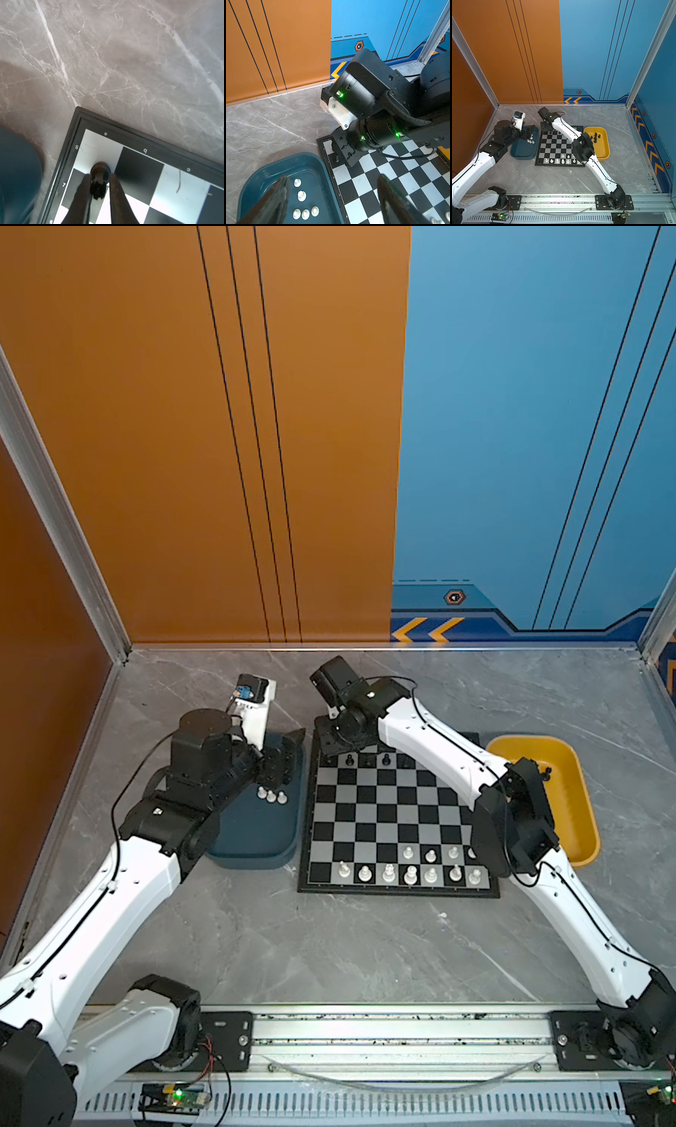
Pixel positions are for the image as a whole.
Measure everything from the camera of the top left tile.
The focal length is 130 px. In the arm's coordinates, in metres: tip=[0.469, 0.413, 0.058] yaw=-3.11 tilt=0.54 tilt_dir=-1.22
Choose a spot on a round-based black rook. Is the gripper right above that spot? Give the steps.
Round-based black rook: pixel (97, 189)
Going straight down, the gripper lands at: (98, 180)
Gap right in the picture ~ 0.002 m
Gap up in the picture ~ 0.001 m
Picture right, in the arm's axes = (cos(yaw), sin(yaw)) = (cos(-3.11), sin(-3.11)) = (-1.000, -0.032)
Picture up, in the arm's axes = (-sin(yaw), cos(yaw)) = (0.032, -1.000)
Move = gap right * picture right + gap up * picture up = 0.002 * (-1.000, -0.032) + 0.001 * (0.032, -1.000) = (-0.002, -0.001) m
Goal = tip + move = (0.469, 0.413) + (-0.002, -0.001) = (0.467, 0.412) m
Length of the move = sqrt((-0.002)**2 + (-0.001)**2) = 0.002 m
Lined up (within 0.02 m)? 0.002 < 0.02, so yes
